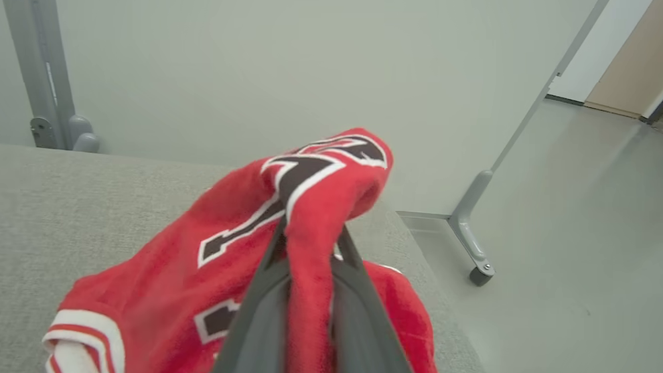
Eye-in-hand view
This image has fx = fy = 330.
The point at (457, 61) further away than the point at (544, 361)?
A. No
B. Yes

A. No

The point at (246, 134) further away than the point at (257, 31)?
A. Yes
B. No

A. Yes

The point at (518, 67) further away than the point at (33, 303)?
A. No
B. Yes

B. Yes

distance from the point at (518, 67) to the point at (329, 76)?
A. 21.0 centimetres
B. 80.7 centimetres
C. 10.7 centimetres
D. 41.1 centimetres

D. 41.1 centimetres

